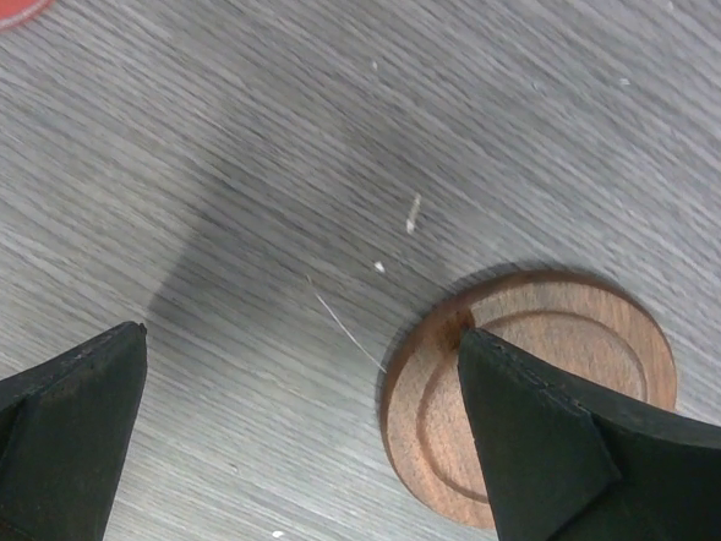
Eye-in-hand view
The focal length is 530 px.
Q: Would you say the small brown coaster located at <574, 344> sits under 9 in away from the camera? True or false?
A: true
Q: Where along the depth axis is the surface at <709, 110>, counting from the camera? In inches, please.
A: The surface at <709, 110> sits about 5.8 in away.
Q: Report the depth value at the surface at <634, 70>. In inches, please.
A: I'd estimate 5.6 in.
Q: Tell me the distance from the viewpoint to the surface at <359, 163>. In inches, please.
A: Around 5.6 in.
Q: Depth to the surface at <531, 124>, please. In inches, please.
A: 5.7 in, roughly.
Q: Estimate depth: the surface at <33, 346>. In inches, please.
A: Roughly 5.8 in.
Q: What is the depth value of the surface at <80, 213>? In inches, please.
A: About 5.4 in from the camera.
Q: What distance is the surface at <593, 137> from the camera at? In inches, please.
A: The depth is 5.8 in.
